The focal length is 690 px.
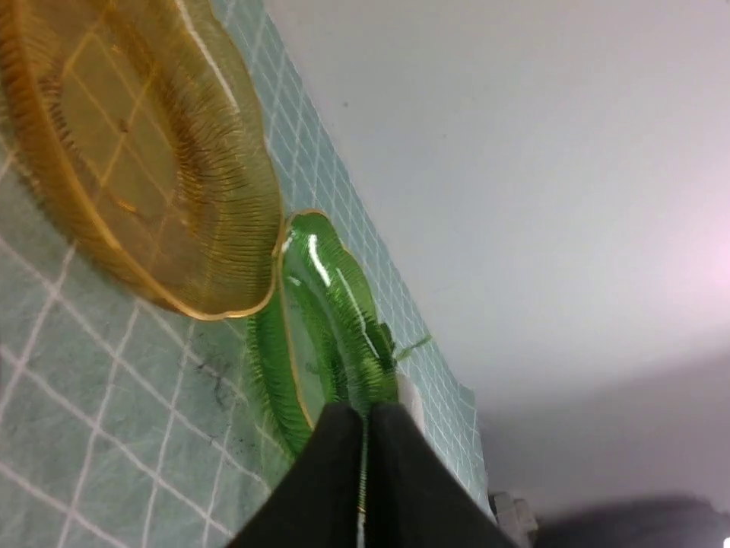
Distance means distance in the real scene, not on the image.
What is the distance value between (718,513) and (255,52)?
1.228 metres

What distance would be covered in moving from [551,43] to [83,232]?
59.1cm

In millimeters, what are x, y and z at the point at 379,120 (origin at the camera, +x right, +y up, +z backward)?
(17, 181, -812)

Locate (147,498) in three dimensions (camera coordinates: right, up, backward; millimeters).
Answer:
(-101, -105, -319)

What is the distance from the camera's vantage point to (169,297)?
31.7 centimetres

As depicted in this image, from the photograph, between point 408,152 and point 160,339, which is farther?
point 408,152

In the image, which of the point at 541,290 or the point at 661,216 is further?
the point at 541,290

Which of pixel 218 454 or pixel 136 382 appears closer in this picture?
pixel 136 382

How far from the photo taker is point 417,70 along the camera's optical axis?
765mm

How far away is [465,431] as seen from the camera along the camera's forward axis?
1.134 meters

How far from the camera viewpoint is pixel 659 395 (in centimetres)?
121.0

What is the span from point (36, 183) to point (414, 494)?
273 millimetres

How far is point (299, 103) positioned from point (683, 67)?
1.361 feet

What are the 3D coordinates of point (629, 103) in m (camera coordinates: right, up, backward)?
(0.298, 0.192, -0.787)

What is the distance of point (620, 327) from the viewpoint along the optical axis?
1075 mm

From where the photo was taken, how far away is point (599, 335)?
109.1 centimetres

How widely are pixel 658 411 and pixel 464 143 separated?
2.305ft

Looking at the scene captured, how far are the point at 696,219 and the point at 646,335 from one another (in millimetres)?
246

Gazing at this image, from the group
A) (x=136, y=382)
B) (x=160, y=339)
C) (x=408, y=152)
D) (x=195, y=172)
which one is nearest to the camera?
(x=136, y=382)

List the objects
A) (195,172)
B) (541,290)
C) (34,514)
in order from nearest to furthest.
1. (34,514)
2. (195,172)
3. (541,290)

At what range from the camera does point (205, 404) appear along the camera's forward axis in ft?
1.272

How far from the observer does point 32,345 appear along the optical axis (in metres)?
0.277

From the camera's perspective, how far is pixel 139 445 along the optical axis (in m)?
0.324
